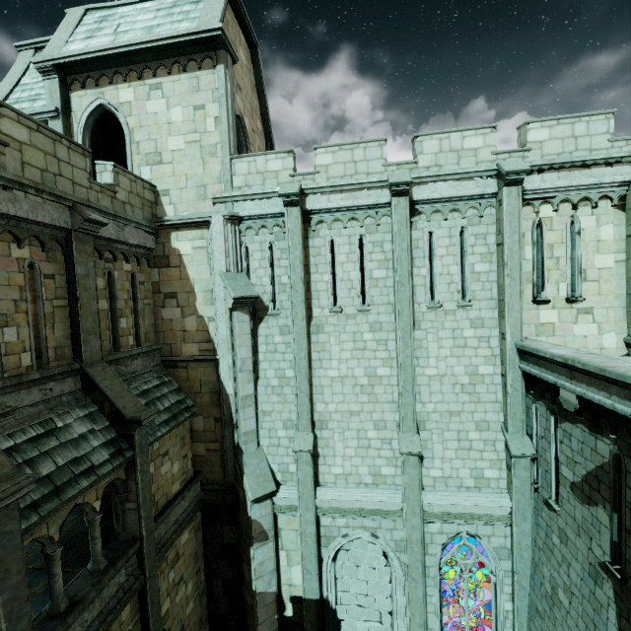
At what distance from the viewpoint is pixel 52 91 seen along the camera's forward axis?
11203 millimetres

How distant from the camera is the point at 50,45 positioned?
11.1 meters

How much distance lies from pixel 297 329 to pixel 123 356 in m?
5.31

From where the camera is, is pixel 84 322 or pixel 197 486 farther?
pixel 197 486

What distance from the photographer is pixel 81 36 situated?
11.2 meters

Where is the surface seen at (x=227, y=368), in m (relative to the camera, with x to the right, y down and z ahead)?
(-3.05, 1.82, 10.89)

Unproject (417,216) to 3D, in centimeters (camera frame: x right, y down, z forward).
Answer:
(331, -321, 1023)

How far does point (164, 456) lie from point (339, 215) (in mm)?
9404

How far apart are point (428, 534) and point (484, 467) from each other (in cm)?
282

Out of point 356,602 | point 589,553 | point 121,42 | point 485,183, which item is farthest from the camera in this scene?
point 356,602

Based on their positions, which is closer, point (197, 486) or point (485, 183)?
point (485, 183)

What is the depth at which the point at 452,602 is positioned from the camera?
10648mm

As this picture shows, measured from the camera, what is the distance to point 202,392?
1141cm

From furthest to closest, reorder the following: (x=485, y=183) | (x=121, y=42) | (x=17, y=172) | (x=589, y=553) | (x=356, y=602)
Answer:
(x=356, y=602) → (x=121, y=42) → (x=485, y=183) → (x=589, y=553) → (x=17, y=172)

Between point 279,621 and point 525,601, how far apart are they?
796 centimetres

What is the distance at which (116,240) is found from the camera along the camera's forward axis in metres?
9.38

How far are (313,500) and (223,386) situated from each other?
478 cm

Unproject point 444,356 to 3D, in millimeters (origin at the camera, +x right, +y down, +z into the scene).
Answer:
(4180, 1329, 10250)

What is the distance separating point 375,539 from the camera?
10.5 m

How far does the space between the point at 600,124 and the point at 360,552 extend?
15.5 metres

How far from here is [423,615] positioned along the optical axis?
10062mm

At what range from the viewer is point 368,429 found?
10555mm
